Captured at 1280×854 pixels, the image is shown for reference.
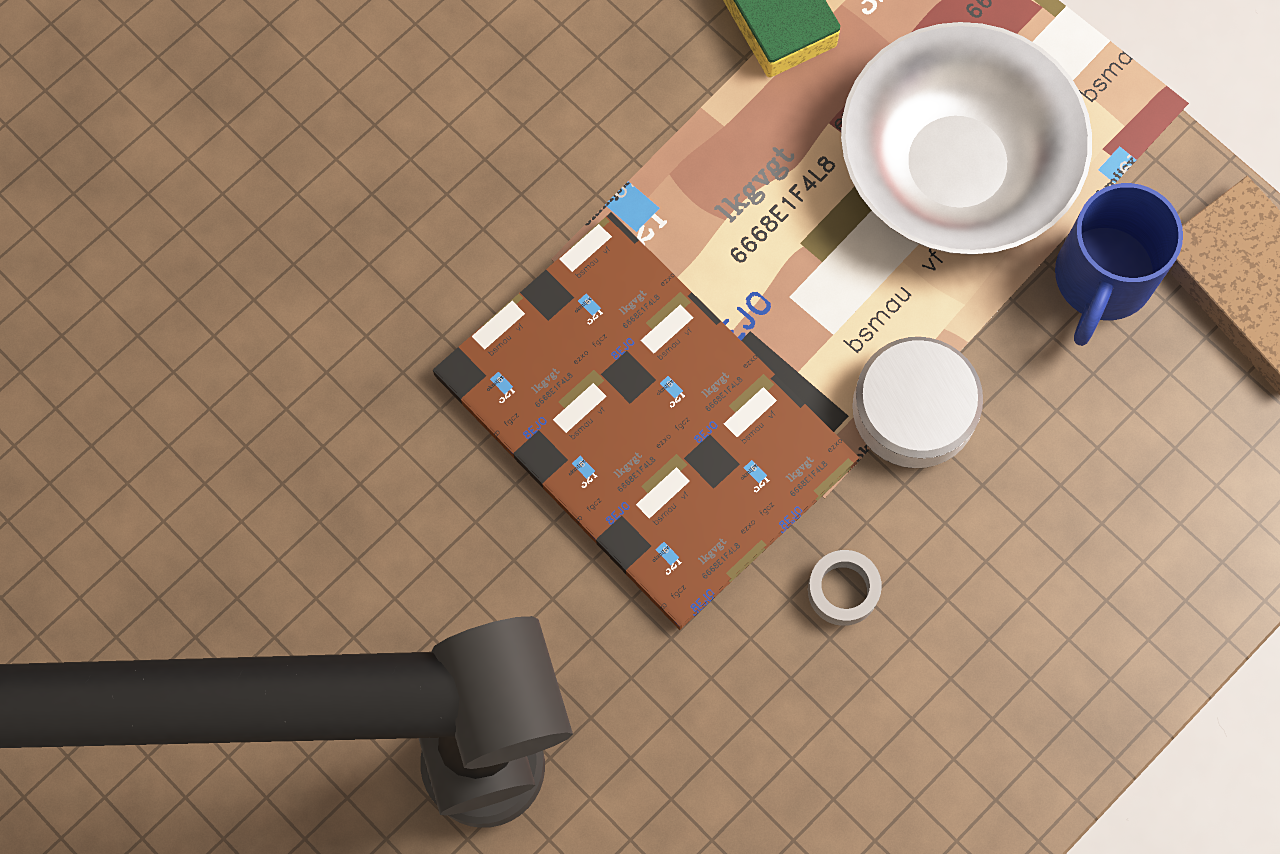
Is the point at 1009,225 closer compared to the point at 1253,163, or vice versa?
the point at 1009,225

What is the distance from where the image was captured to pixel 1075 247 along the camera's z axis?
140.4 centimetres

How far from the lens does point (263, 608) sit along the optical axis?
55.51 inches

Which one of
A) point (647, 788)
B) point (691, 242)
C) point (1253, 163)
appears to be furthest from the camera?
point (1253, 163)

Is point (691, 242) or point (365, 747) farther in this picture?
point (691, 242)

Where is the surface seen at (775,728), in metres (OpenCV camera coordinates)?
(0.089, 0.198, 1.386)

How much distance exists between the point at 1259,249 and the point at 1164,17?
41.54 inches

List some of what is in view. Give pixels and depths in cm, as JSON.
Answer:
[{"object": "bowl", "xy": [966, 138], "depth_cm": 149.4}, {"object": "mug", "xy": [1120, 246], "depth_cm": 147.2}]

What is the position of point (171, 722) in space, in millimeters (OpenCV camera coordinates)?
(-250, 158, 1127)

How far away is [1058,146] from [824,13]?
0.620 feet

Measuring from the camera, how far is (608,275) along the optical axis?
1456mm

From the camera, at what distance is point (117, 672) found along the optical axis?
1138mm

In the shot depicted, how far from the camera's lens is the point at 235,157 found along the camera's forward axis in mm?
1499

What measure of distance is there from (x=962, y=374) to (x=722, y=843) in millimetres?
349

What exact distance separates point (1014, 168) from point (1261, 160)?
1002mm

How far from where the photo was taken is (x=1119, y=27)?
2.43 m

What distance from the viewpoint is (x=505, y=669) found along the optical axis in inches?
43.38

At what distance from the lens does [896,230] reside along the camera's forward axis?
56.24 inches
